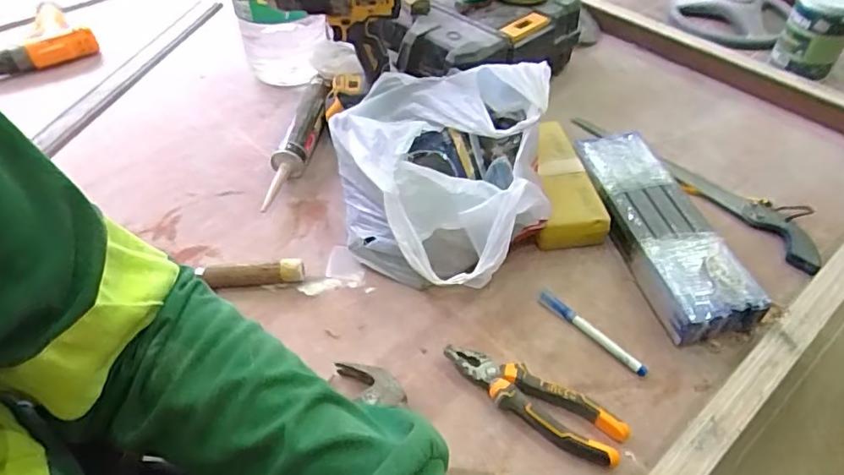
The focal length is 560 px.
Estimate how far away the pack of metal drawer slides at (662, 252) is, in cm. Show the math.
Opposite edges: (603, 137), (728, 331)
Actual span across the view ≈ 29.6 cm
Apparent span = √((728 − 603)² + (331 − 137)²) = 231 px
Depth = focal length × actual span / apparent span = 560 × 29.6 / 231 = 71.8 cm
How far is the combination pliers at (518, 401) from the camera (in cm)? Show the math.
Opposite edges: (444, 348), (625, 440)
Actual span across the view ≈ 20.6 cm
Apparent span = √((625 − 444)² + (440 − 348)²) = 203 px
Depth = focal length × actual span / apparent span = 560 × 20.6 / 203 = 56.8 cm
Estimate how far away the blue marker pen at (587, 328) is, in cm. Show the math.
Opposite edges: (539, 293), (647, 374)
Actual span across the view ≈ 15.3 cm
Apparent span = √((647 − 539)² + (374 − 293)²) = 135 px
Depth = focal length × actual span / apparent span = 560 × 15.3 / 135 = 63.5 cm
